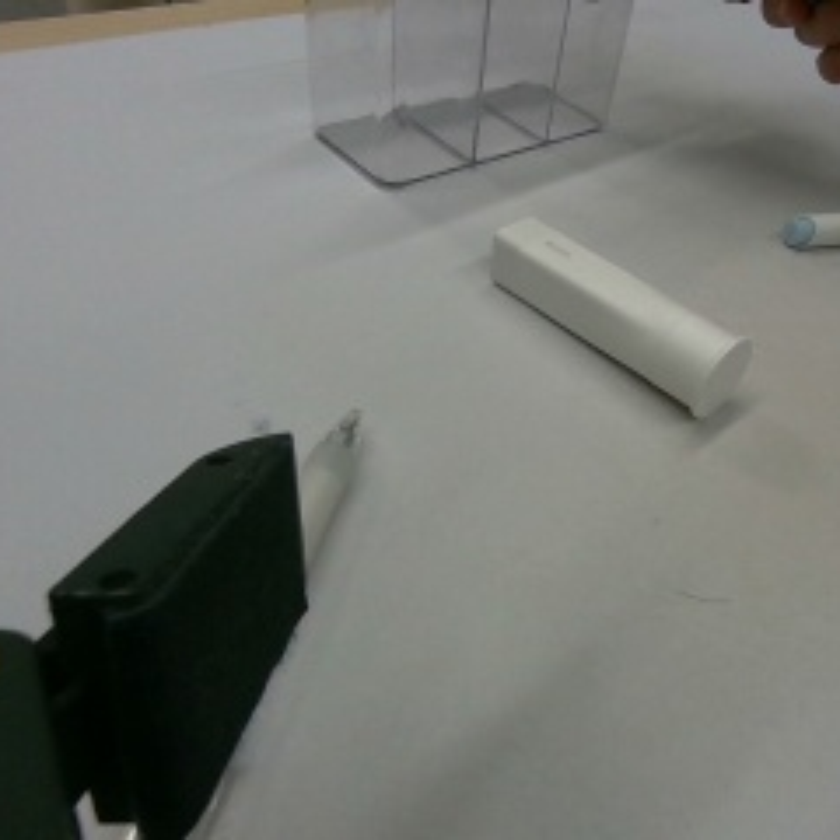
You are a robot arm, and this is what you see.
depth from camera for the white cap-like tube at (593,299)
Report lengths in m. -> About 0.232 m from the camera.
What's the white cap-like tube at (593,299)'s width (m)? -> 0.024 m wide.
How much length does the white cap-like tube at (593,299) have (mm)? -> I'd say 91 mm.
